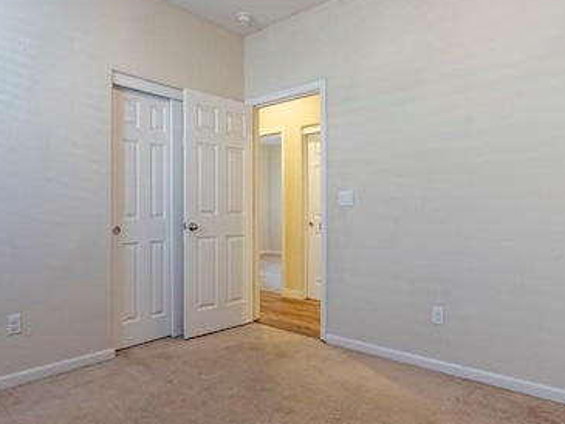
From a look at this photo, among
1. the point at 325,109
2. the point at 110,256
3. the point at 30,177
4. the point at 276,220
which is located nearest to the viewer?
the point at 30,177

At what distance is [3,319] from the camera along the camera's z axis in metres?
2.27

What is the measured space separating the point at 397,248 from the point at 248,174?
59.6 inches

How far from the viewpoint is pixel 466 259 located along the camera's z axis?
8.92ft

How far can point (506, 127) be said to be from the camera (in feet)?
8.47

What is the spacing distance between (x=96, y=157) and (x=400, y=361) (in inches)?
99.1

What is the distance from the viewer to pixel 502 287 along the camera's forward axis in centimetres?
260

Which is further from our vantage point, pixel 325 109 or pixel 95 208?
pixel 325 109

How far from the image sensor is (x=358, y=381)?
2594mm

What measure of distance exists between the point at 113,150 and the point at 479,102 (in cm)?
246

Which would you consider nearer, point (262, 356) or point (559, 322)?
point (559, 322)

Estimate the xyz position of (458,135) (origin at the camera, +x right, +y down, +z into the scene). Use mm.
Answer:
(1099, -488, 2746)

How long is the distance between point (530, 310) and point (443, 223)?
670 mm

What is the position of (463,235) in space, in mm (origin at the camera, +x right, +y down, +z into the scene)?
(1117, 149, 2729)

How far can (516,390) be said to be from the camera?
253 cm

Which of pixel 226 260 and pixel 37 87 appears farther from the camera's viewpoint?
pixel 226 260

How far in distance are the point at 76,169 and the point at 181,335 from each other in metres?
1.57

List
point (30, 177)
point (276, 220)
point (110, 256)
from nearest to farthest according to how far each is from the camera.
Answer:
point (30, 177), point (110, 256), point (276, 220)

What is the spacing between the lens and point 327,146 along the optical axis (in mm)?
3323

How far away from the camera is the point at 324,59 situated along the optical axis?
3.35 m

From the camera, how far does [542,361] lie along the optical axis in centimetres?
248

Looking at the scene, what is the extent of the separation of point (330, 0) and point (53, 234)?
2686mm

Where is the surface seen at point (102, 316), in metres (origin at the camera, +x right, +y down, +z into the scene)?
(-1.25, 0.72, 2.75)
